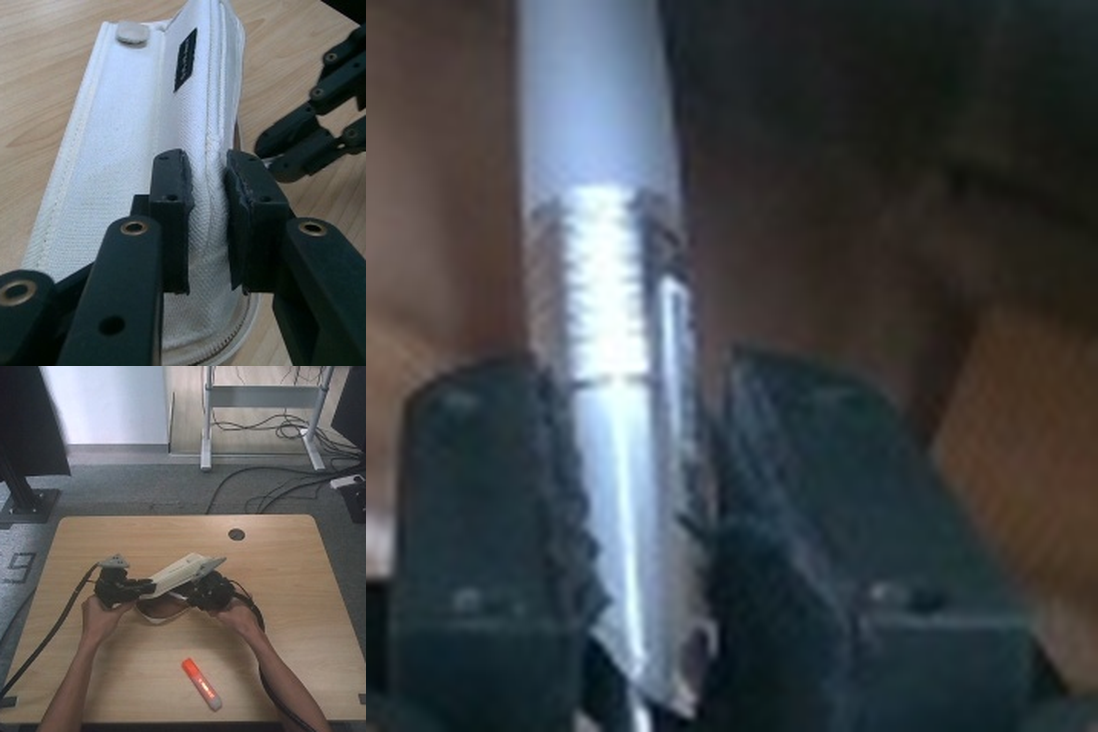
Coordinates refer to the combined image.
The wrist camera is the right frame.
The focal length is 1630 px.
[INFO] depth reading for the silver pen at (586,138): 11 cm
[INFO] closer to camera (the spot at pixel (952,48) vs the spot at pixel (758,720)): The spot at pixel (758,720)
[INFO] the spot at pixel (384,227) distance from viewpoint: 15 cm
[INFO] true distance the silver pen at (586,138) to the spot at pixel (1079,279): 6 cm
[INFO] estimated 3D distance, the spot at pixel (952,48) to the spot at pixel (758,720): 9 cm
[INFO] depth at the spot at pixel (422,145): 15 cm
[INFO] farther object (the spot at pixel (810,668) | the spot at pixel (683,86)): The spot at pixel (683,86)
